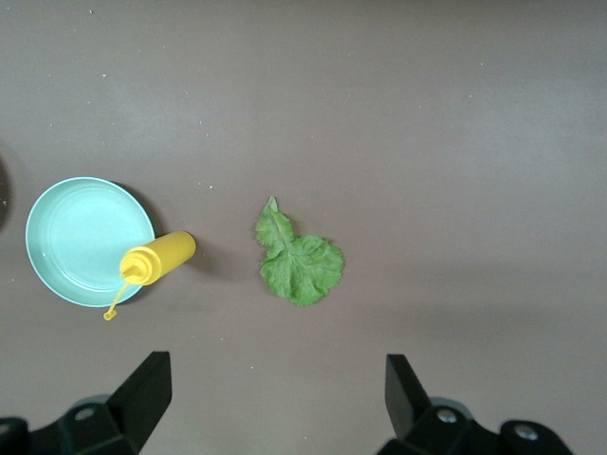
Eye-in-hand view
Which direction should the yellow squeeze bottle @ 146,263 be nudged, right or left, to bring it sideways toward the green lettuce leaf in the picture?
A. left B. right
B
To help someone find the yellow squeeze bottle @ 146,263, should I tell them to look left of the green lettuce leaf in the image?
A. yes B. no
A
